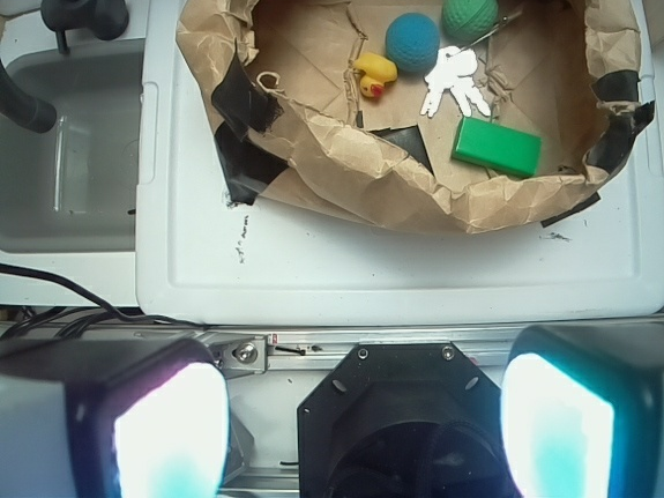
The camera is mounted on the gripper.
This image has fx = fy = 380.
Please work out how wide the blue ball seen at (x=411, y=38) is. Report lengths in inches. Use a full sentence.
Measured across, the blue ball seen at (x=411, y=38) comes to 1.5 inches.
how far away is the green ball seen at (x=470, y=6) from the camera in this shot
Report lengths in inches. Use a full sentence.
The distance from the camera to the green ball seen at (x=470, y=6) comes out to 10.6 inches.
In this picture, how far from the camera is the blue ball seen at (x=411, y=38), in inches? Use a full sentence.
By my estimate, the blue ball seen at (x=411, y=38) is 10.8 inches from the camera.
